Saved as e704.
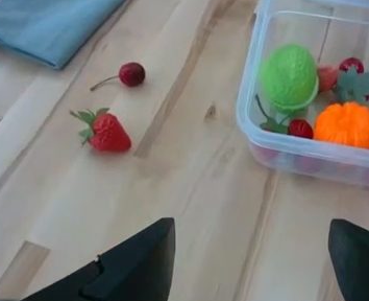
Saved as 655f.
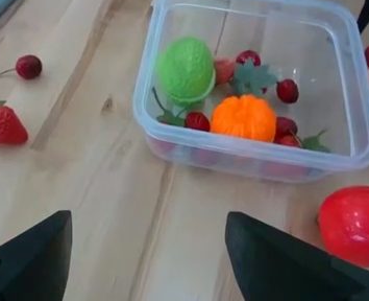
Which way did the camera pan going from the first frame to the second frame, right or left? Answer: right
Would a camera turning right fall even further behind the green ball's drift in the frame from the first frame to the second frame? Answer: yes
